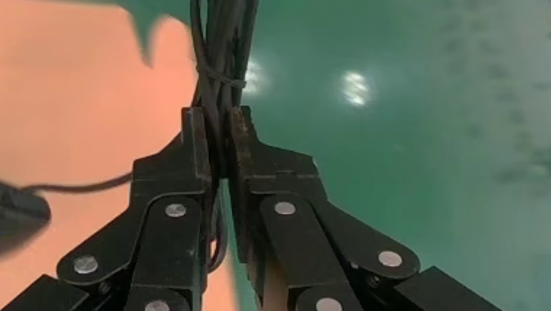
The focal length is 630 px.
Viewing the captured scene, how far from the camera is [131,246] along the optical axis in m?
0.11

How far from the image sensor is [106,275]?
9.8 centimetres

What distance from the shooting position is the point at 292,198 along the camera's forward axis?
12.0cm

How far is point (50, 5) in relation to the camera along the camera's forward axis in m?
0.43

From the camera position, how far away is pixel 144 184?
12.4 centimetres

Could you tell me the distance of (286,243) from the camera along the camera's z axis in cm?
10.7

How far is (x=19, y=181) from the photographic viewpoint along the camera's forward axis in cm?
38.7

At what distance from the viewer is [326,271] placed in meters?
0.10
